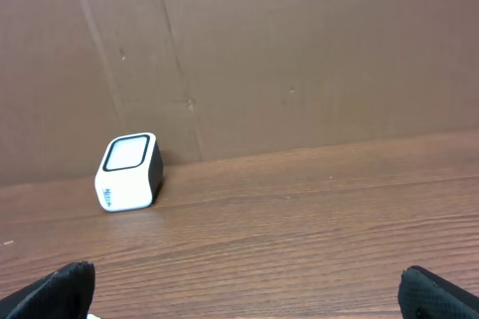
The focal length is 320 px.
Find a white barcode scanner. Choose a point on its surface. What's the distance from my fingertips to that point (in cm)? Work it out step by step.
Where the fingertips would meet: at (245, 281), depth ≈ 9.5 cm
White barcode scanner: at (128, 177), depth ≈ 50.5 cm
Ahead = object depth − fingertip depth = 50.5 − 9.5 = 41.0 cm
Right of the fingertips ≈ -18.4 cm
Down from the fingertips ≈ -1.2 cm
Distance = √(ahead² + right² + down²) = √(41.0² + (-18.4)² + (-1.2)²) = 45.0 cm
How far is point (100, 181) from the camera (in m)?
0.510
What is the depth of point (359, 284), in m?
0.314
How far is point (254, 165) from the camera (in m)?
0.600
